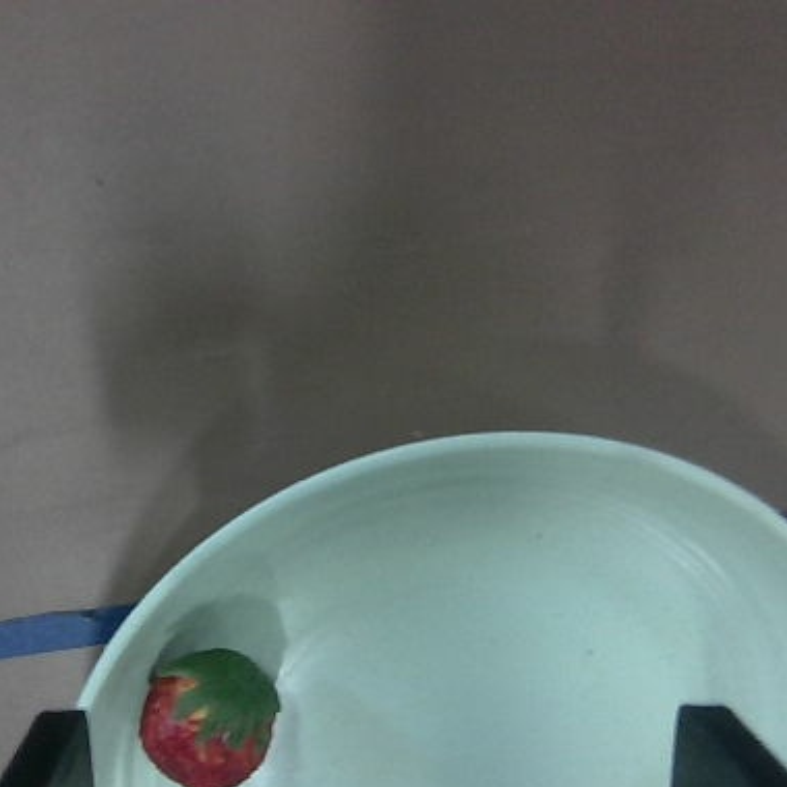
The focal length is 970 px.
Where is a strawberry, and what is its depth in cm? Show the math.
Pixel: (208, 713)
Endpoints: (145, 702), (271, 737)
Size in pixels = √((271 - 145)² + (737 - 702)²) = 131 px
Physical size ≈ 2.9 cm
Depth = focal length · physical size / size in pixels = 970 · 2.9 / 131 = 21.5 cm
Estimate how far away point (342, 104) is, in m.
0.197
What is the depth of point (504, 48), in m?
0.194
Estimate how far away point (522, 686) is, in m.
0.241
